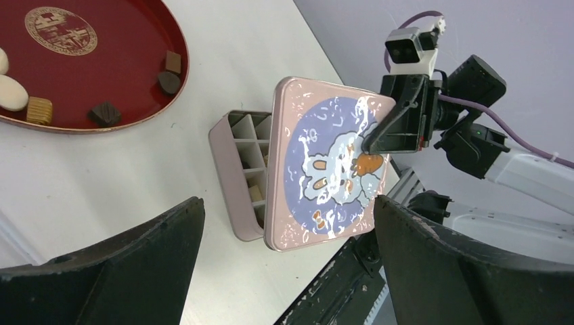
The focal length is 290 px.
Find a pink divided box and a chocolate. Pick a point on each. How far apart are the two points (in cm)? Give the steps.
Pink divided box: at (302, 182), depth ≈ 31.2 cm
Chocolate: at (104, 114), depth ≈ 33.9 cm
Difference across the image ≈ 24.2 cm
Depth difference = 33.9 − 31.2 = 2.7 cm
Total distance = √(difference across the image² + depth difference²) = √(24.2² + 2.7²) = 24.4 cm
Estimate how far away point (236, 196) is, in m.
0.398
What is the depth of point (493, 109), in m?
0.681
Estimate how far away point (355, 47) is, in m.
0.820
